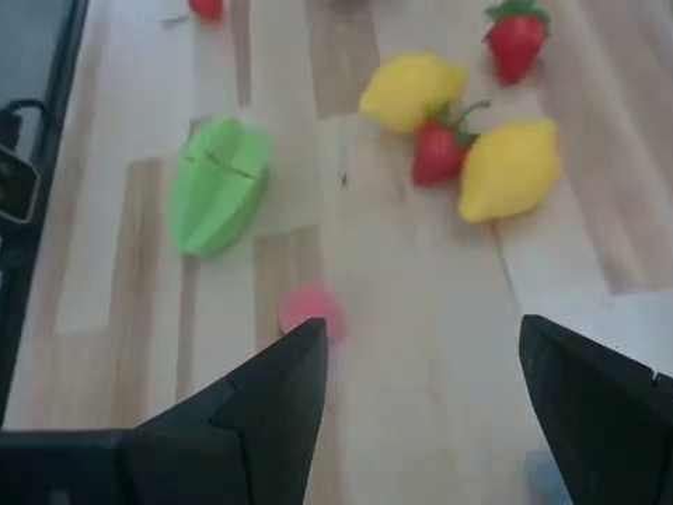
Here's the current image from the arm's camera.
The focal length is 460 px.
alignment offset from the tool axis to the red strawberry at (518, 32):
Right by 0.07 m and up by 0.08 m.
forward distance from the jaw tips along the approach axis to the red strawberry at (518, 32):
0.19 m.
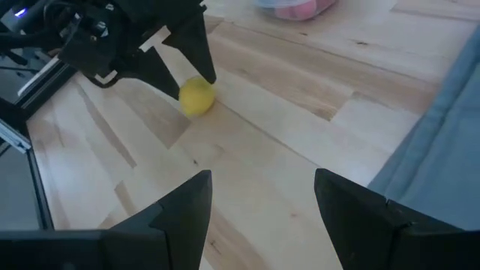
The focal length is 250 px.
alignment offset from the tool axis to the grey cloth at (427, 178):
Right by 0.13 m and down by 0.04 m.
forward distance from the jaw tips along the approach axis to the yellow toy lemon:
0.20 m.
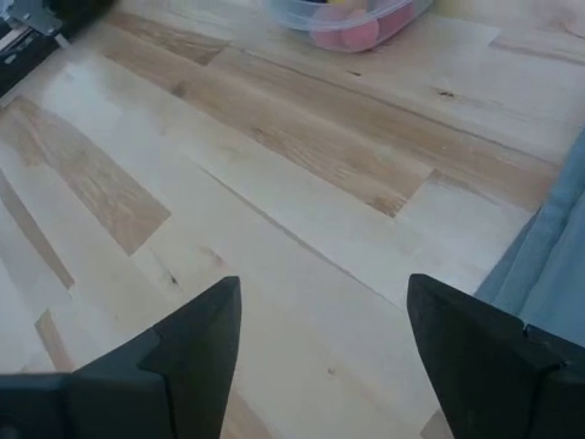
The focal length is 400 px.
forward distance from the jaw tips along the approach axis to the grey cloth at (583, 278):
0.07 m.
